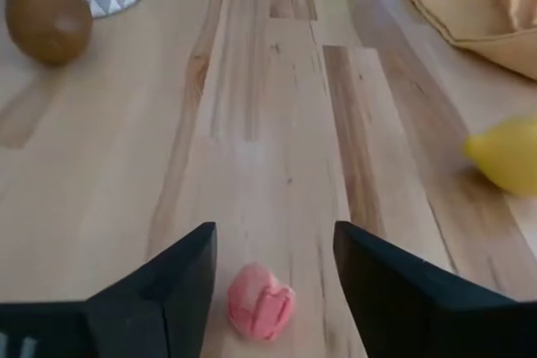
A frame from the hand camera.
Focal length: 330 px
If you numbered the pink lumpy fruit at (261, 298) and the lemon from right to left, which would get number 1: the pink lumpy fruit at (261, 298) or the lemon?

the lemon

After flipping this image so top swaps with bottom, is the lemon on the right or left?

right

If you crop this photo from the bottom edge upward, is the pink lumpy fruit at (261, 298) the last of the two to be cut away, compared with the lemon?

no

